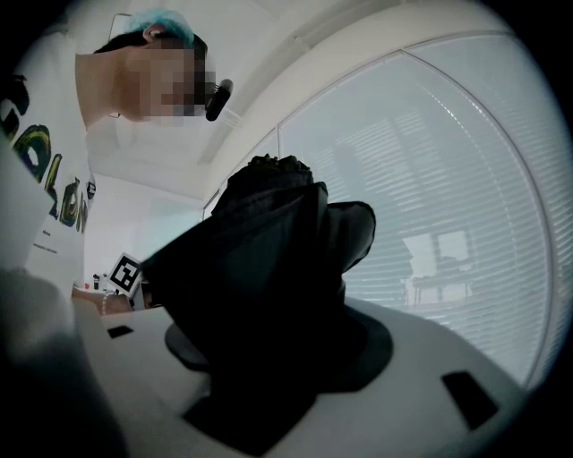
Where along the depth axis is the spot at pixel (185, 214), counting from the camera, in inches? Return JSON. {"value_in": 85.8}
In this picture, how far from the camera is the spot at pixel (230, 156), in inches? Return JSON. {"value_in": 68.0}
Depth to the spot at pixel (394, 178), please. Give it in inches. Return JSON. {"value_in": 16.1}
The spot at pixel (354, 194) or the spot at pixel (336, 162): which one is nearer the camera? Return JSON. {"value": "spot at pixel (354, 194)"}
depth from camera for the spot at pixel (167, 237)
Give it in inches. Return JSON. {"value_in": 74.4}
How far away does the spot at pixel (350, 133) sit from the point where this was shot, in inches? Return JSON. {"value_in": 21.9}
